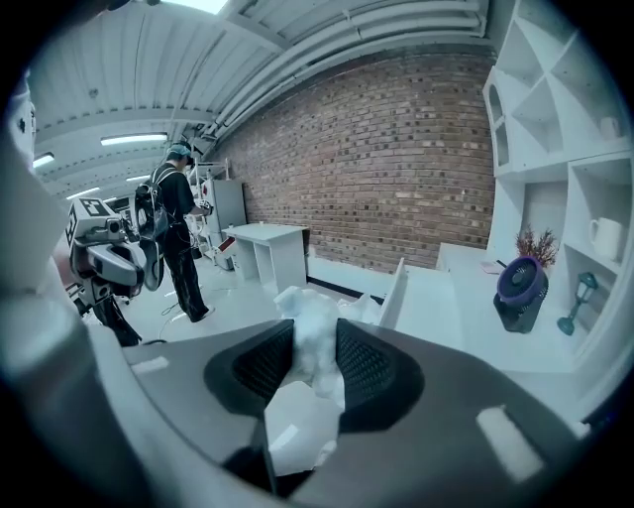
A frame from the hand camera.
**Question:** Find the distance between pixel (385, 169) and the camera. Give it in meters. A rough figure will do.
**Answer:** Roughly 1.1 meters

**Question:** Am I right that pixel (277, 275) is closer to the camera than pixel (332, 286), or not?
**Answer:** Yes

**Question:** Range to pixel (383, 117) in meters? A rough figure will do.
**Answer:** Roughly 1.0 meters

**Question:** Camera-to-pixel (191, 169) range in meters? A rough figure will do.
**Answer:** Roughly 2.3 meters

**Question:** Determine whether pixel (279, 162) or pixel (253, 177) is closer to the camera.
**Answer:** Pixel (279, 162)

